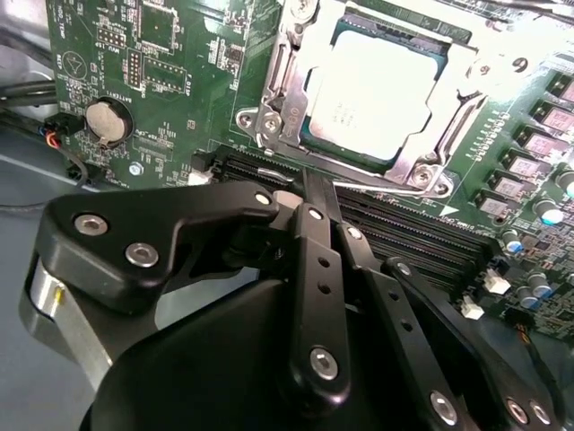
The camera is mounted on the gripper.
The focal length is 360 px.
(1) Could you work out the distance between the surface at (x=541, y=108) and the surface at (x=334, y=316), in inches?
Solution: 4.8 inches
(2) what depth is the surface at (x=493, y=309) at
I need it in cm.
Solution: 19.6 centimetres
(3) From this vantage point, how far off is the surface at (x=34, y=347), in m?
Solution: 0.124 metres
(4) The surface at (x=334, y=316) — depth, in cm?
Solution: 7.7 centimetres
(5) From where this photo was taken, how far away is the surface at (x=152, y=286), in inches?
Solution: 2.7 inches
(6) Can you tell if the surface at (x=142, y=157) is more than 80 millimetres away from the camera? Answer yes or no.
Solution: yes
